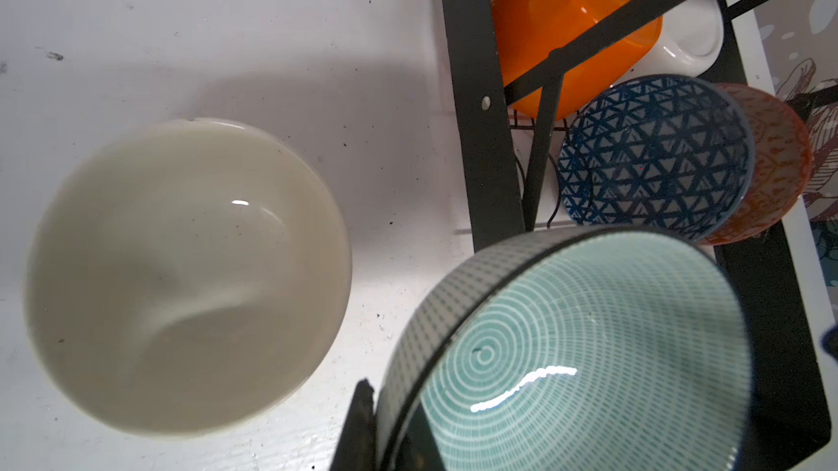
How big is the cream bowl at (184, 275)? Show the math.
Actual size ≈ 11.1 cm
Edge pixels: (107, 146), (265, 410)
Size in pixels = √((265 − 107)² + (410 − 146)²) = 308 px
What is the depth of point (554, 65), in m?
0.17
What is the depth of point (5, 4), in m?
0.18
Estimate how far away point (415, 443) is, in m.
0.07
